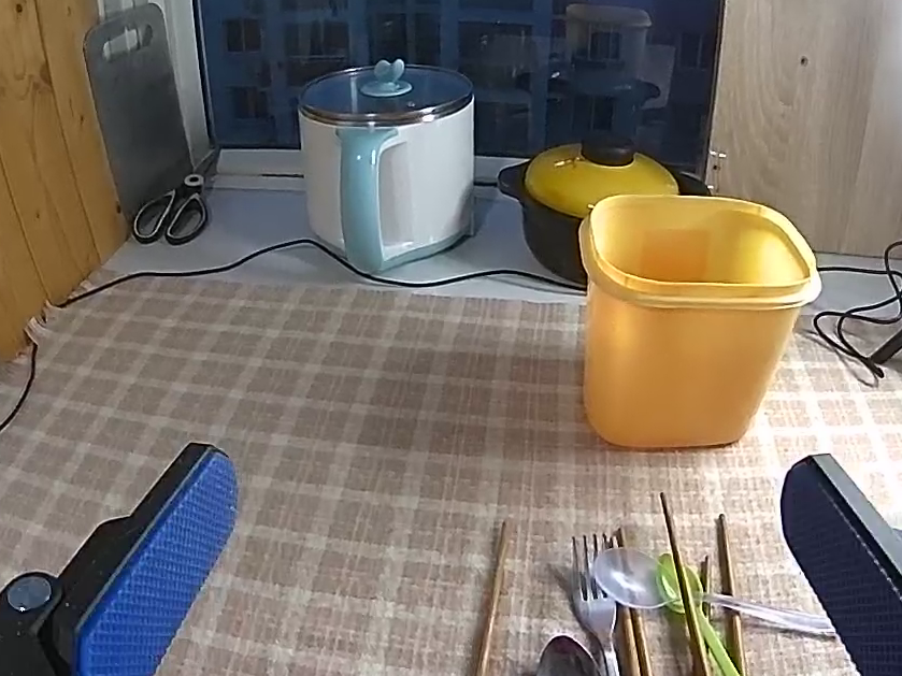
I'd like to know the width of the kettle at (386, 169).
6.2 inches.
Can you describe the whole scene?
A plaid cloth covers a surface in front of a window, with chopsticks, spoons and a fork lying on it near an open yellow-orange container. Behind it are a white electric pot with a light blue handle, a dark pot with a yellow lid, and a pair of scissors. Two gripper fingers, with blue showing on the left one, reach in from the sides.
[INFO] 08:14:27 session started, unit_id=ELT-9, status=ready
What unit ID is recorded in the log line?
The unit ID recorded is ELT-9.
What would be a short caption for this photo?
Utensils and container on checked cloth
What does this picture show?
It shows a gripper's view of a plaid-covered surface holding cutlery and a yellow-orange container, with cooking pots by a window behind.
